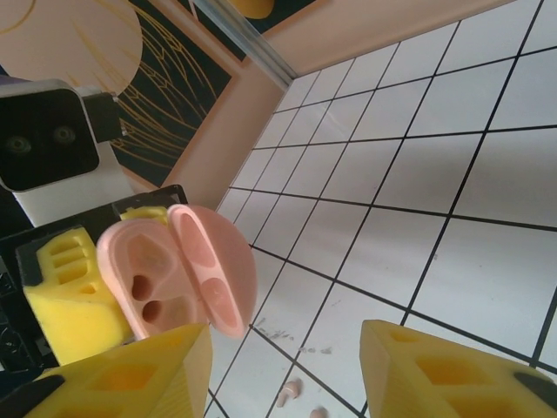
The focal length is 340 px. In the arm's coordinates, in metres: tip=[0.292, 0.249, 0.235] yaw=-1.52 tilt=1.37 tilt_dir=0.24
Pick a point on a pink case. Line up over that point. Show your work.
Pink case: at (174, 261)
Going straight down, the gripper lands: below the image
Offset right in the image: about -0.030 m
Offset up in the image: about 0.031 m
Image right, in the arm's axes = (cos(yaw), sin(yaw)) = (cos(-1.52), sin(-1.52)) = (0.051, -0.999)
Image up, in the arm's axes = (-sin(yaw), cos(yaw)) = (0.999, 0.051)
Move = offset right * image right + offset up * image up = -0.030 * (0.051, -0.999) + 0.031 * (0.999, 0.051) = (0.029, 0.032) m
Goal = tip + move = (0.292, 0.249) + (0.029, 0.032) = (0.321, 0.281) m
Length of the move = sqrt(0.029^2 + 0.032^2) = 0.043 m
Lined up already (within 0.02 m)? 0.043 >= 0.02, so no
